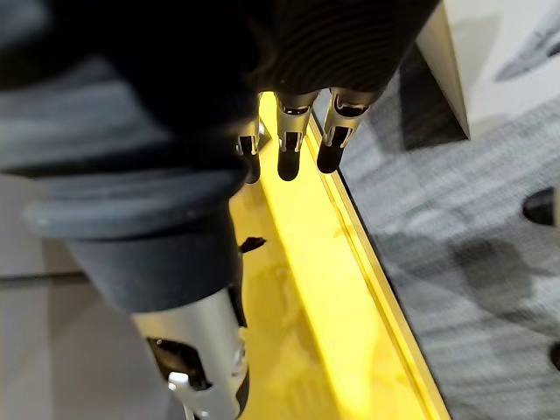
depth from camera for the spot at (x=236, y=326)
Roughly is fine.
8 cm

depth from camera for the spot at (x=339, y=86)
Roughly is fine.
8 cm

depth from camera for the spot at (x=132, y=131)
Roughly is fine.
5 cm

depth from camera for the spot at (x=177, y=351)
Roughly is fine.
7 cm

depth from camera for the spot at (x=505, y=17)
Roughly is fine.
21 cm

depth from camera for the spot at (x=267, y=55)
Roughly is fine.
5 cm

What's the depth to the spot at (x=542, y=43)? Roughly is fine.
24 cm

